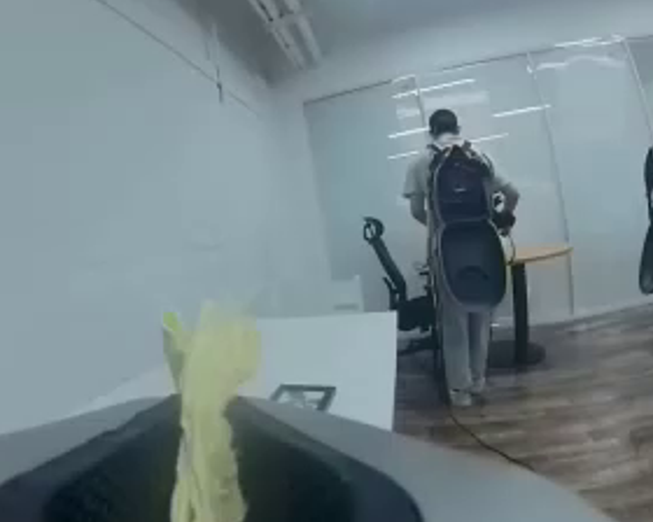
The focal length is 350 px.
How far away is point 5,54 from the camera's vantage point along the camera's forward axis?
0.605 metres

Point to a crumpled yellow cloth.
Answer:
[213,350]

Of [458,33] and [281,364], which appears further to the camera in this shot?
[458,33]

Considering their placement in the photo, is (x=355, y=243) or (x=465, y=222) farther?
(x=355, y=243)

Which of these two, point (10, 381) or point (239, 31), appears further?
point (239, 31)

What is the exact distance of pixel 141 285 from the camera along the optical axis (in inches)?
44.85

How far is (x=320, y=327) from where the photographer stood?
1.161m

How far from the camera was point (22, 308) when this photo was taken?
2.197 feet

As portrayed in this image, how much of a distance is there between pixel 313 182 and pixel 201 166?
159.3 centimetres

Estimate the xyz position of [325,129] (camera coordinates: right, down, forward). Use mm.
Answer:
(26, -1185, 3108)

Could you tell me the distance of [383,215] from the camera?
312.8 centimetres

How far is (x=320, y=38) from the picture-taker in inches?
117.73

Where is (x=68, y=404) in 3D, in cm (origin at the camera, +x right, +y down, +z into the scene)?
(-68.9, 43.3, 78.3)

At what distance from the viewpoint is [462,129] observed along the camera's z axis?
295.8 cm

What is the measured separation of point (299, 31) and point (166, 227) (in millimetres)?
2106

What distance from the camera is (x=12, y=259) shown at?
651 mm

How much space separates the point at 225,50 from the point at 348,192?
1586mm

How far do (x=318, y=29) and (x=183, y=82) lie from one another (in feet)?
6.637
